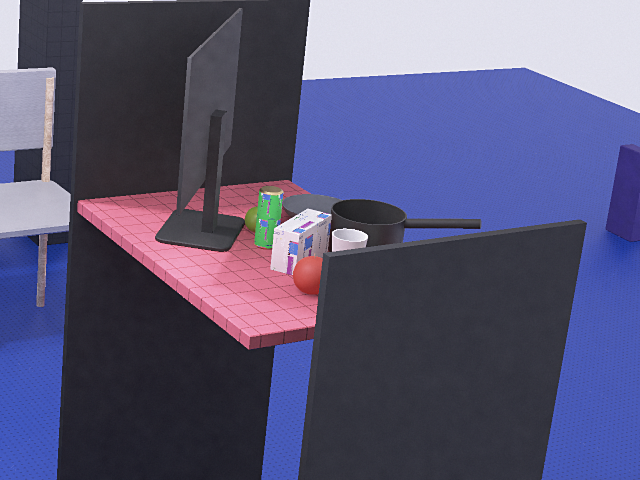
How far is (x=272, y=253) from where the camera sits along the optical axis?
10.400 feet

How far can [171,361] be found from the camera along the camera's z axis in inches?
148.66

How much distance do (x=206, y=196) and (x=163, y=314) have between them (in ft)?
1.706

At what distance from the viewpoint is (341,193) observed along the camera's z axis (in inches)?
264.21

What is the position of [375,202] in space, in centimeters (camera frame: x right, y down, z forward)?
(12.7, -8.5, 339.1)

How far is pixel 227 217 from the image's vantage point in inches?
135.21

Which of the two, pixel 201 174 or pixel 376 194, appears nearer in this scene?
pixel 201 174

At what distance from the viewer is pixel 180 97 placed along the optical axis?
352.0cm

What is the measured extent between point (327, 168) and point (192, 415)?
3.286m

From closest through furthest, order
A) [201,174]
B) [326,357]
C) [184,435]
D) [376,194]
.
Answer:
[326,357] < [201,174] < [184,435] < [376,194]

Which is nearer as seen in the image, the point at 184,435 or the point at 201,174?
the point at 201,174

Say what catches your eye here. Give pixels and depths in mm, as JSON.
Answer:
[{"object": "pot", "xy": [387, 220], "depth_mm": 3390}, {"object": "monitor", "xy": [206, 143], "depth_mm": 3243}]

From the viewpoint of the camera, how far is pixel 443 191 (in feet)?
22.620

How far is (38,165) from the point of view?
18.456 ft

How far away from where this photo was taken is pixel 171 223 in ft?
11.017

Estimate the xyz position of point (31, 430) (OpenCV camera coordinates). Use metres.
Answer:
(-0.844, 0.557, 4.352)

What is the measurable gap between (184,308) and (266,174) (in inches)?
15.55

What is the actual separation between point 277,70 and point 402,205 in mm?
3047
